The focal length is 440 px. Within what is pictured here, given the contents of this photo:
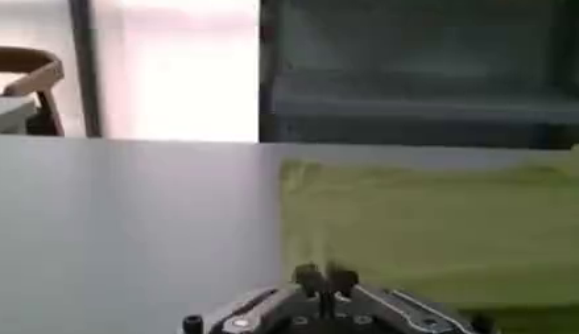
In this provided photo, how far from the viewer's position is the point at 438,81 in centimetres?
130.4

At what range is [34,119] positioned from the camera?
1.338m

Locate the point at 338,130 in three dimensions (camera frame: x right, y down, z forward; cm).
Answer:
(15.8, -11.9, 141.2)

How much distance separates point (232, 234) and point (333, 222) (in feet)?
0.263

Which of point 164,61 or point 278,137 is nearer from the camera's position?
point 278,137

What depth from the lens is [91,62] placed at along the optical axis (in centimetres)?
159.0

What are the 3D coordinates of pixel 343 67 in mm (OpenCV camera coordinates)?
(172, -313, 1381)

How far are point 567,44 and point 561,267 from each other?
1.289 meters

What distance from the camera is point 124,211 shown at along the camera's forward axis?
35.9 cm

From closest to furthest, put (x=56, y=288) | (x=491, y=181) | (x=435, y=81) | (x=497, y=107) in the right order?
(x=56, y=288) < (x=491, y=181) < (x=497, y=107) < (x=435, y=81)

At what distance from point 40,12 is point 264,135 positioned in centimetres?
112.2

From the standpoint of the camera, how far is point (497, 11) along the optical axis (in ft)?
4.333

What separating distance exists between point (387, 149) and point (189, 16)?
121.6 cm

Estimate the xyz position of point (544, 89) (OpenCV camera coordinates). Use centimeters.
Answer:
(76.1, -23.3, 128.3)

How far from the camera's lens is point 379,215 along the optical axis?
0.363 meters

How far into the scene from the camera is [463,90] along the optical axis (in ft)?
3.966

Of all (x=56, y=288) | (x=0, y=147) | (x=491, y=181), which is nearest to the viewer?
(x=56, y=288)

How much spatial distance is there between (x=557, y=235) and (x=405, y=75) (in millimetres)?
1087

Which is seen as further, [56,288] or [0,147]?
[0,147]

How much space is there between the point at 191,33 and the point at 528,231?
1.415m

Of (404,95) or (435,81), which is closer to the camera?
(404,95)

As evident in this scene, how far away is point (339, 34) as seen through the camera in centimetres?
134.2

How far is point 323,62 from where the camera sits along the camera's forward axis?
137.4cm
